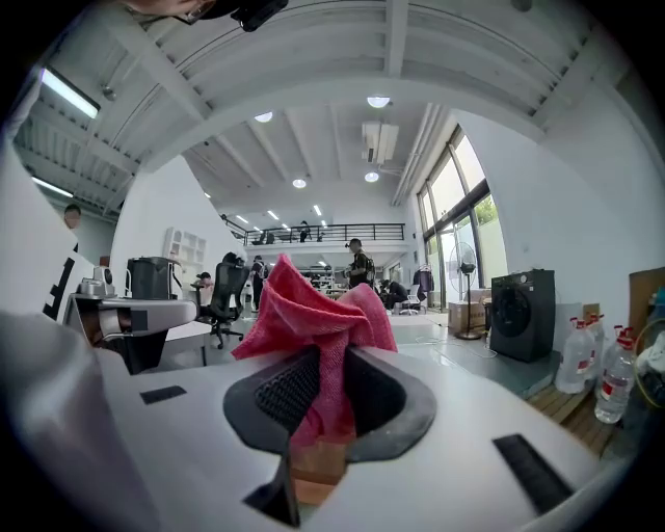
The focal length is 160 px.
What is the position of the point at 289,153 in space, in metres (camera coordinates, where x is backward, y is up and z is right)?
(-5.098, 4.361, -1.702)

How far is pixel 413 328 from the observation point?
2687mm

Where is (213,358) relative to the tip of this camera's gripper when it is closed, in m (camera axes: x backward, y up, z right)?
(-1.094, -0.861, -1.192)

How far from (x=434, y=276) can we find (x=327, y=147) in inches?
221.01

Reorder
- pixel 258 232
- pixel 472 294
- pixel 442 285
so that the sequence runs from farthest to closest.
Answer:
pixel 258 232, pixel 442 285, pixel 472 294

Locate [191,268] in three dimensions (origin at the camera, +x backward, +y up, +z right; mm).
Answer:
(-2849, -29, -3239)

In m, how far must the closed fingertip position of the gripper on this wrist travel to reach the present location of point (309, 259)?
6.745

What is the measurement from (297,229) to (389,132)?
4960 mm

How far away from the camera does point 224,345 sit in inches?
60.96

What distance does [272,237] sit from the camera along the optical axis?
6693 mm

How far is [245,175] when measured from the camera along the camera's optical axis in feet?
18.254

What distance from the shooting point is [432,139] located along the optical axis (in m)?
2.985

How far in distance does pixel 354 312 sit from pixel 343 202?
683.6 centimetres

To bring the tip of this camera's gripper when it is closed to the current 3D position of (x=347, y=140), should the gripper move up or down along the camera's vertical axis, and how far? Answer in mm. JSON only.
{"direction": "up", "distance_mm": 4255}

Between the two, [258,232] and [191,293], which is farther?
[258,232]

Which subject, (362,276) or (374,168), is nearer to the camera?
(362,276)

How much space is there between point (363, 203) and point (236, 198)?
6174 millimetres

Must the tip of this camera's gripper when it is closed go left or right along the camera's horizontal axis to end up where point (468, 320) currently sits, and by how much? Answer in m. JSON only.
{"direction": "right", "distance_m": 2.036}

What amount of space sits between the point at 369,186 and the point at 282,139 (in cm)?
387.0

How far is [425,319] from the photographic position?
3.318 m

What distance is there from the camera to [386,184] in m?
5.972

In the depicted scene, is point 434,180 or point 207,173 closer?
point 434,180

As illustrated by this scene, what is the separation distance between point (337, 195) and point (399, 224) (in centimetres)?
287.4

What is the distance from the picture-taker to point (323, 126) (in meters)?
3.867

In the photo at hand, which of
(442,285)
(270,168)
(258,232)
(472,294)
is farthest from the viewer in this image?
(258,232)

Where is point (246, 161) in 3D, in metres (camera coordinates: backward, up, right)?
(-5.106, 4.242, -3.492)

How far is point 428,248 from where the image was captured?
4.765 metres
